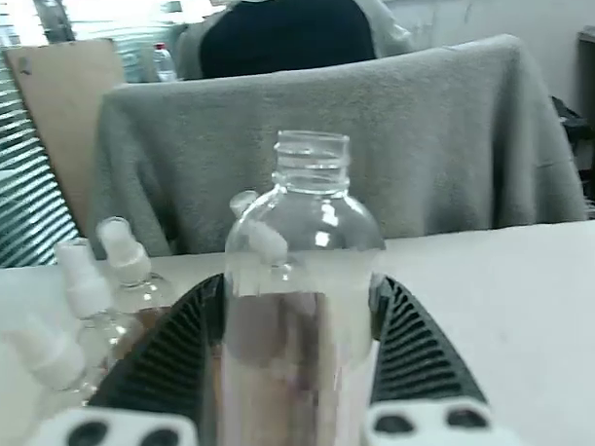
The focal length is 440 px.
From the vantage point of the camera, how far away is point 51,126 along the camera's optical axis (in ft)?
2.83

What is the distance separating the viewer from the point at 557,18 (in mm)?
1316

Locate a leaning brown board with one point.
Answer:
(55, 122)

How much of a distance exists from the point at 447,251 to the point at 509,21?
1.18 m

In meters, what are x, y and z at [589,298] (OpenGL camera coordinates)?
(0.253, -0.065, -0.374)

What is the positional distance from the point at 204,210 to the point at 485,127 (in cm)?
32.0

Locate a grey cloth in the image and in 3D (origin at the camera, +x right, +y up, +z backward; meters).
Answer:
(429, 151), at (0.138, 0.075, -0.453)

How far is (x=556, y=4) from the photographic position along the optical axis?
4.260ft

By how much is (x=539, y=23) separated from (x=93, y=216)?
1.40m

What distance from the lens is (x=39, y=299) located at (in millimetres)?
501

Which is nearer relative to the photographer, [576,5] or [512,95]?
[512,95]

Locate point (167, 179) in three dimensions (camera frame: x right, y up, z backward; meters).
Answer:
(-0.148, 0.050, -0.506)

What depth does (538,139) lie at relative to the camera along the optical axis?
45.0 cm

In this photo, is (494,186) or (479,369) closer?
(479,369)

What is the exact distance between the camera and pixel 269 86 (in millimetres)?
435

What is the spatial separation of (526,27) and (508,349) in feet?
4.36

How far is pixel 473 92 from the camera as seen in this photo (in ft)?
1.42

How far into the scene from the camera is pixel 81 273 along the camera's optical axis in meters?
0.24

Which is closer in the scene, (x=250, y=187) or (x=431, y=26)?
(x=250, y=187)
